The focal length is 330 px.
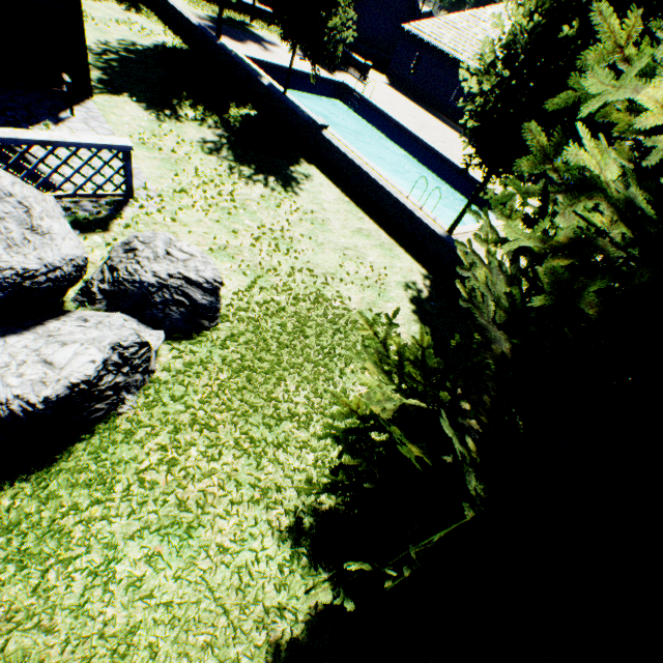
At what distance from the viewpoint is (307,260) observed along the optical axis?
725cm

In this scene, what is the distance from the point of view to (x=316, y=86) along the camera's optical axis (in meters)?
20.3

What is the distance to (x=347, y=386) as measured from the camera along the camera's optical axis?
211 inches

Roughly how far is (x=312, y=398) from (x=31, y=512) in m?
3.16

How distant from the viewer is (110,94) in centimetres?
895

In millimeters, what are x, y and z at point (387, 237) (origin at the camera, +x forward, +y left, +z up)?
(9352, -1593, 2645)

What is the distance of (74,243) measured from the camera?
4.10 m

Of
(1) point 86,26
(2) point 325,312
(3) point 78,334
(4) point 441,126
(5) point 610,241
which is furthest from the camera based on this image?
(4) point 441,126

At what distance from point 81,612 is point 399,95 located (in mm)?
31784

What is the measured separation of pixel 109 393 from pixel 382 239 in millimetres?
7428

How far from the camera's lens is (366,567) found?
274 centimetres

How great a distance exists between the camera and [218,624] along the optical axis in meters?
3.05

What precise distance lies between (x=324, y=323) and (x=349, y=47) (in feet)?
118

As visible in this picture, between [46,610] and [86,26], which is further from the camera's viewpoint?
[86,26]

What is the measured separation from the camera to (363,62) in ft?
77.0

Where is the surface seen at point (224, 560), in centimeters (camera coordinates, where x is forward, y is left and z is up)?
(331, 107, -229)

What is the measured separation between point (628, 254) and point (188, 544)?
4.42m

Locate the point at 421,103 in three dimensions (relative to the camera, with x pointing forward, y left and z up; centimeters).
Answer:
(2731, -738, 1882)

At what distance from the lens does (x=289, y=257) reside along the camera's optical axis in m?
7.09

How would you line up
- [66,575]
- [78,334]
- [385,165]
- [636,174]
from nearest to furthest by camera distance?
[636,174]
[66,575]
[78,334]
[385,165]

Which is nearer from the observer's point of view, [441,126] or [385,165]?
[385,165]

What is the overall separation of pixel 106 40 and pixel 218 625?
16549mm

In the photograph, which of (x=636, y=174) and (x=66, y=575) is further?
(x=66, y=575)
